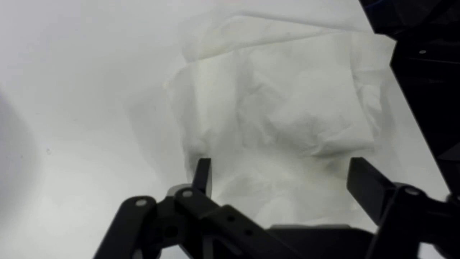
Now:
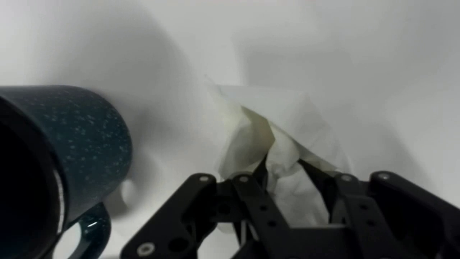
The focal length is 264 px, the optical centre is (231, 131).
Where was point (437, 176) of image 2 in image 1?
out of view
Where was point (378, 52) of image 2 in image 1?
[251, 153]
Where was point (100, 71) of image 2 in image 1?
out of view
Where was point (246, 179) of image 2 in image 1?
on the gripper
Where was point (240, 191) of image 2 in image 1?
on the gripper
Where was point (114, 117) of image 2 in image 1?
out of view
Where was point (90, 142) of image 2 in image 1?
out of view
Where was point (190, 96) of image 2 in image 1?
[23, 173]
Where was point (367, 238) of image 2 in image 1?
on the gripper
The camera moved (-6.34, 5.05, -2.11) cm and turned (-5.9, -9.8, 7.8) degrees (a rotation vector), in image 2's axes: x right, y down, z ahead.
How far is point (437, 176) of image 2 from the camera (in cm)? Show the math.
Match in image 1: out of view, so can't triangulate
Depth by eye ≈ 20.7 cm
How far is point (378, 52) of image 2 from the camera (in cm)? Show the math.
Match in image 1: (251, 153)
Lens distortion: small
Corrected for the turn = (251, 153) rotated by (5.9, 9.8, -7.8) degrees = (298, 120)
Disparity in x = 298 - 378 = -80 px
Pixels from centre = 298 - 231 = 67 px
Depth = (focal length * move right - pixels from centre * move ahead) / disparity = (264 * (-6.34) - 67 * (-2.11)) / (-80) = (-1673.76 - (-141.37)) / (-80) = -1532.39 / (-80) = 19.2 cm
